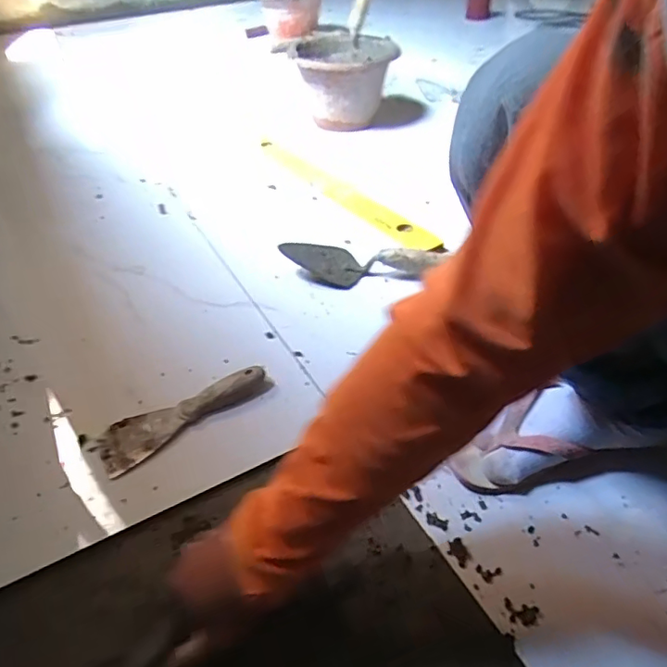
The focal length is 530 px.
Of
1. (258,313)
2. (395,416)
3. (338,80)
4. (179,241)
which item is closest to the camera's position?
(395,416)

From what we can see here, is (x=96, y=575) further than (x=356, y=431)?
Yes

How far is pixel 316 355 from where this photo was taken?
2.270ft

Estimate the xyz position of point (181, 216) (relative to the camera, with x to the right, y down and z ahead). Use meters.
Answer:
(-0.297, -0.228, 1.033)

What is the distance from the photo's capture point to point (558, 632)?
0.442 metres

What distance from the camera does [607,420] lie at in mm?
525

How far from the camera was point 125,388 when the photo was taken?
2.187 feet

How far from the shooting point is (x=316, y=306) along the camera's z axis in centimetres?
78.0

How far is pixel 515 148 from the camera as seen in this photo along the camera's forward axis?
0.862 feet

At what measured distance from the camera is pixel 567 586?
46.9 cm

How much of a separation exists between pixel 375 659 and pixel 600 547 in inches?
9.26

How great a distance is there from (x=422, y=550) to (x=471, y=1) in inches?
97.32

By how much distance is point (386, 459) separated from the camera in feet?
1.126

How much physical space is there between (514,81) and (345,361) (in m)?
0.435

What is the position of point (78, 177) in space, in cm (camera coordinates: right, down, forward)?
(-55.7, -34.1, 115.7)

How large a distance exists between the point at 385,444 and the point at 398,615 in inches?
8.32

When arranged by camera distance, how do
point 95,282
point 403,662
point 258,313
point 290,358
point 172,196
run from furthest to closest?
point 172,196 → point 95,282 → point 258,313 → point 290,358 → point 403,662

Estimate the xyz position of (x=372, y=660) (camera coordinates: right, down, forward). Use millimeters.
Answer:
(32, 265, 430)

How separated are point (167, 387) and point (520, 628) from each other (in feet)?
1.523

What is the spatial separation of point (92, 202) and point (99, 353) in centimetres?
48.0

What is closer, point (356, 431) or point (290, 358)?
point (356, 431)

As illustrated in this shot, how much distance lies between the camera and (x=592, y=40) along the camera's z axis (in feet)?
0.652

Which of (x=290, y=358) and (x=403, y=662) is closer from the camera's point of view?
(x=403, y=662)
